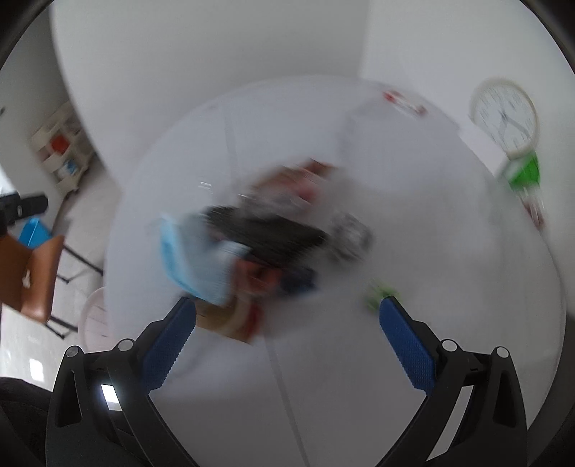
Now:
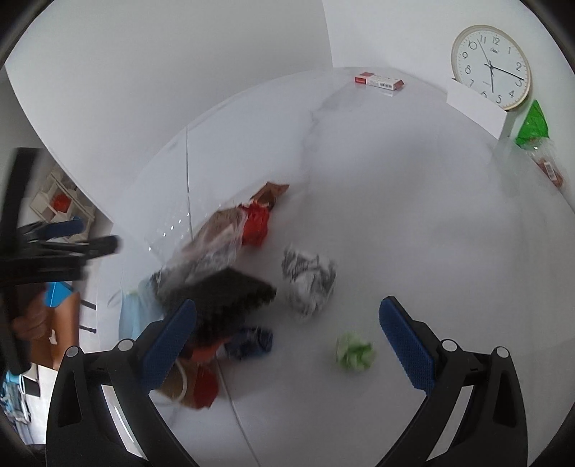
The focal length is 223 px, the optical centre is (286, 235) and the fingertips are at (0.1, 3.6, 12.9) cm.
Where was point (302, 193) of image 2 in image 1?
[339, 176]
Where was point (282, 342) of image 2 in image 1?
[324, 283]
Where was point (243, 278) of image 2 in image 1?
[298, 225]
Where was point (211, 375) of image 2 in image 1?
[258, 307]
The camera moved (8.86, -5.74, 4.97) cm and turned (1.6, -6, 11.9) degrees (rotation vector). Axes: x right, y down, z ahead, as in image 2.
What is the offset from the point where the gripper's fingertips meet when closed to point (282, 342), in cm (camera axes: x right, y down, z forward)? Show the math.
Same point in image 1: (324, 283)
Lens distortion: small
Without the rotation = (324, 283) rotated by (-1.6, 6, -11.9) degrees = (359, 279)
Parallax in x = 359 - 282 = 77 px
Pixels from centre = 359 - 286 = 73 px
Depth = (focal length · move right - pixels from centre · move ahead) / parallax = (223 · 8.86 - 73 · 4.97) / 77 = (1975.78 - 362.81) / 77 = 1612.97 / 77 = 20.9 cm
Right of the camera ≈ -0.4 cm
Down from the camera ≈ 11.0 cm
Offset = (right, down, depth) - fingertips = (-0.4, 11.0, 20.9) - (0.1, 3.6, 12.9) = (-0.5, 7.4, 8.0) cm
If I closed now, would that point be between the fingertips? no
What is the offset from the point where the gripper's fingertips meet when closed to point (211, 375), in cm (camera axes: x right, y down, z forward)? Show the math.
Same point in image 1: (258, 307)
Lens distortion: too large to triangulate
Depth ≈ 18.4 cm
Right of the camera ≈ -7.7 cm
Down from the camera ≈ 14.2 cm
Offset = (right, down, depth) - fingertips = (-7.7, 14.2, 18.4) - (0.1, 3.6, 12.9) = (-7.8, 10.6, 5.5) cm
If I closed now, would that point be between the fingertips? no
